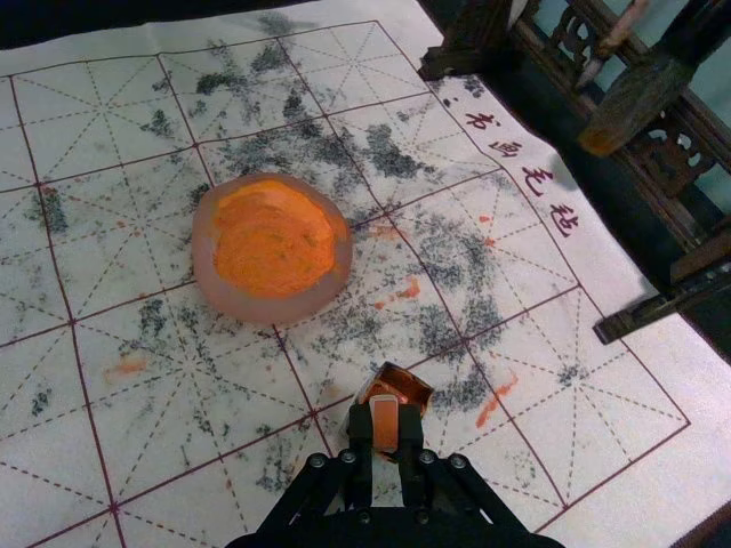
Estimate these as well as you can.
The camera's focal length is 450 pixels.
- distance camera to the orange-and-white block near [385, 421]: 15.2 cm
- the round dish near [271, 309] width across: 9.2 cm
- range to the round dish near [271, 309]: 24.7 cm
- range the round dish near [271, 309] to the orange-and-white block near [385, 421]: 11.5 cm
